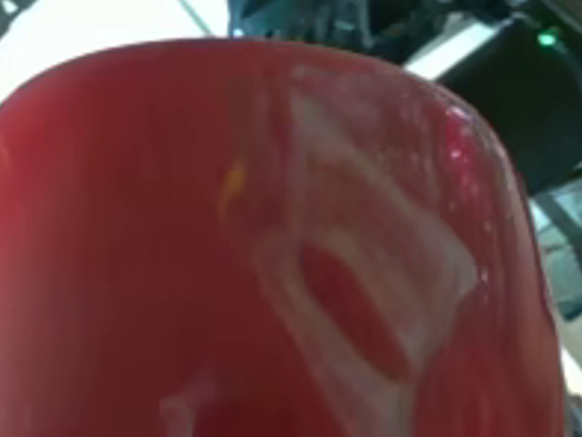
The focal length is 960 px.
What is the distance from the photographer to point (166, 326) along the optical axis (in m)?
0.070

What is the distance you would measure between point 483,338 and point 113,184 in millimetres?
31

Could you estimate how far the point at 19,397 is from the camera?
0.070 meters

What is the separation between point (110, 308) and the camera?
0.071 m

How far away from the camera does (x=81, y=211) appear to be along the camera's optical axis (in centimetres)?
7.5

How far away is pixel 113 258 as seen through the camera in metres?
0.072

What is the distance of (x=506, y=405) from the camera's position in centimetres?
7.6

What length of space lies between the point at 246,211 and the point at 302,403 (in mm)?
15

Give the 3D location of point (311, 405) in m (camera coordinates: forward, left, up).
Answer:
(0.069, -0.001, -0.013)

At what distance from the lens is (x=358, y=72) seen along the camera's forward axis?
0.267 ft

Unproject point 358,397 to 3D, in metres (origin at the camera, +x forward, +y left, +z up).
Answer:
(0.070, -0.005, -0.013)

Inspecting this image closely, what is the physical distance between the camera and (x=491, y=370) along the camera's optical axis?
76mm

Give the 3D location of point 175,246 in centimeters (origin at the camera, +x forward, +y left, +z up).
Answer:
(7.2, 0.9, -0.2)

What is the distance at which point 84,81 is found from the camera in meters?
0.081

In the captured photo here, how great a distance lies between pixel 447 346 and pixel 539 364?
0.035 feet
